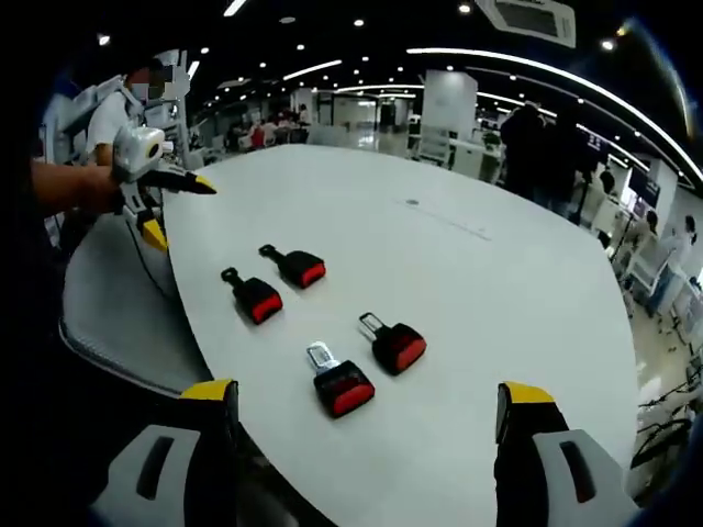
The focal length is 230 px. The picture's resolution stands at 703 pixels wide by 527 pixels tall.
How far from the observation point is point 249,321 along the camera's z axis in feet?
0.971

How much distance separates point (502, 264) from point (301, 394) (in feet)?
1.433

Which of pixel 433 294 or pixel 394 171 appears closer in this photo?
pixel 433 294

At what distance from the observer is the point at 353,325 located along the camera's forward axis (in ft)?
0.983

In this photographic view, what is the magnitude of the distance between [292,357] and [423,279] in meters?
0.237

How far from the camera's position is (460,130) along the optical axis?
347.9cm

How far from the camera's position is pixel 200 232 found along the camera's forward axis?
49.8 cm

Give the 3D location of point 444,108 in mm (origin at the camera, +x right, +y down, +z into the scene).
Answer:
(1614, -3130, 3418)

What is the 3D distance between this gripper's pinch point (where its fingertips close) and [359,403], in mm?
103

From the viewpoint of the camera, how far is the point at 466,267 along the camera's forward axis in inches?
15.99

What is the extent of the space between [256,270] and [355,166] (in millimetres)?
777

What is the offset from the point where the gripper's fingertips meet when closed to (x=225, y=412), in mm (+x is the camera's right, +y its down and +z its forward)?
(-57, -7, -57)

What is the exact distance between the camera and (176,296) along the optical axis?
0.346 metres

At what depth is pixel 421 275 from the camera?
1.262 feet

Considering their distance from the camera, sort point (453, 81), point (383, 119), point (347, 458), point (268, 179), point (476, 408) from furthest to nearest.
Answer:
1. point (383, 119)
2. point (453, 81)
3. point (268, 179)
4. point (476, 408)
5. point (347, 458)

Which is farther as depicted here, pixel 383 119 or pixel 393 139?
pixel 383 119

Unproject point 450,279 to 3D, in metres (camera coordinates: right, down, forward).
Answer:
(0.156, 0.012, 0.378)

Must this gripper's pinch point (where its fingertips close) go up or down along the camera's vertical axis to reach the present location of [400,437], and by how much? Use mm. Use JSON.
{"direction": "down", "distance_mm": 102}

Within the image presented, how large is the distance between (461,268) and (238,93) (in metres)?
7.217

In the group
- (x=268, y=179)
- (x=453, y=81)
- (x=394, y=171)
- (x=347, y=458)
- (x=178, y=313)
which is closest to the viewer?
(x=347, y=458)

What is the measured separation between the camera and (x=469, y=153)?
2162 millimetres

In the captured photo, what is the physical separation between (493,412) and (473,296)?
19.2cm

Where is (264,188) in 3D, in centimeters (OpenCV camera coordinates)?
(-33.5, -29.6, 73.6)

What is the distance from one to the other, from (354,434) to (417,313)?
0.186 m

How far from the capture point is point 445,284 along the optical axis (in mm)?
366

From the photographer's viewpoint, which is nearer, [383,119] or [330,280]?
[330,280]

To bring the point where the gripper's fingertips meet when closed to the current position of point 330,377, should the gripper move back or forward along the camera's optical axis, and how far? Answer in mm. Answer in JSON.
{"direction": "forward", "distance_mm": 90}
